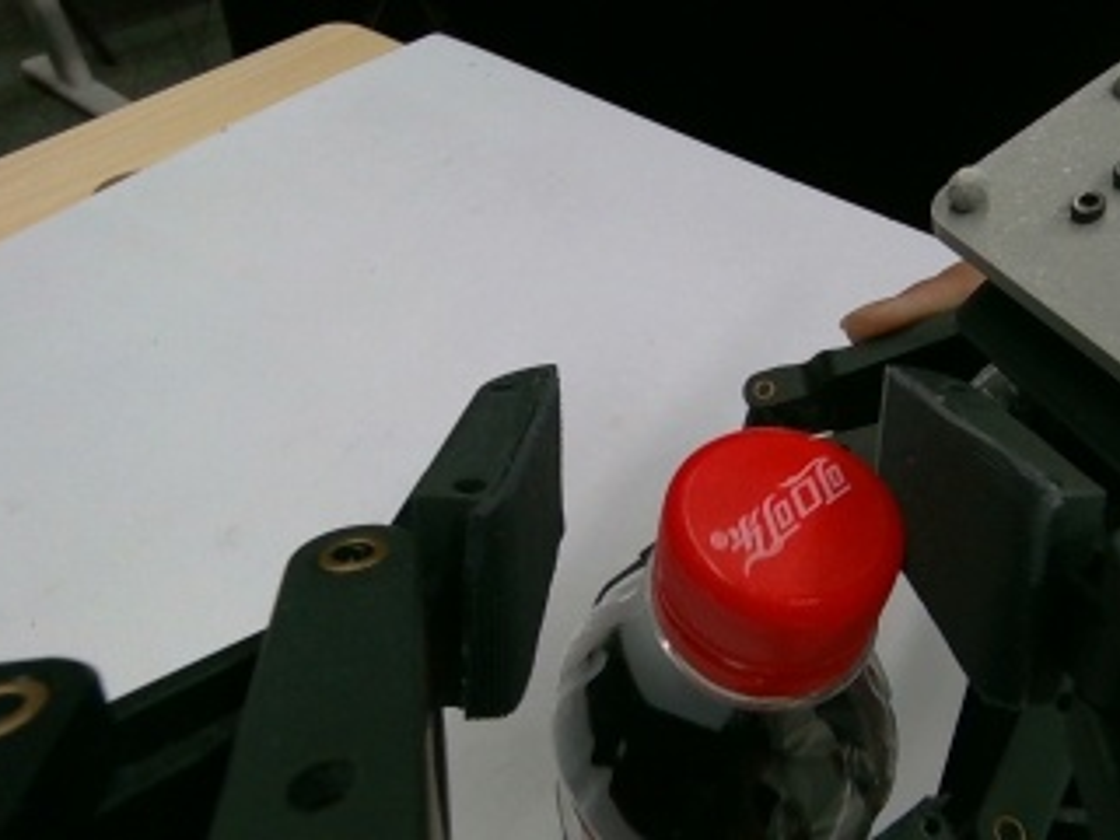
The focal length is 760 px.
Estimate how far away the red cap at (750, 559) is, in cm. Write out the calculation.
True span ≈ 2.7 cm
Edges: (660, 540), (890, 589)
Apparent span = sqrt((890 - 660)^2 + (589 - 540)^2) = 235 px
Distance from the camera = focal length * true span / apparent span = 760 * 2.7 / 235 = 8.7 cm
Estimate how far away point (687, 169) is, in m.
0.50
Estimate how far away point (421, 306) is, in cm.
38.3
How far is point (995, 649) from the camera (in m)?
0.08
